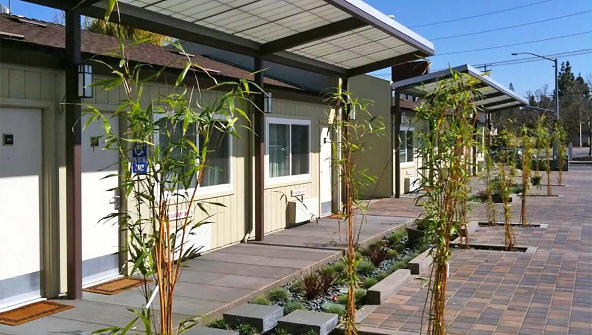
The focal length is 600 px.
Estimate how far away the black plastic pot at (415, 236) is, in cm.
1029.7
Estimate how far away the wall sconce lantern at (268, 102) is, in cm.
976.6
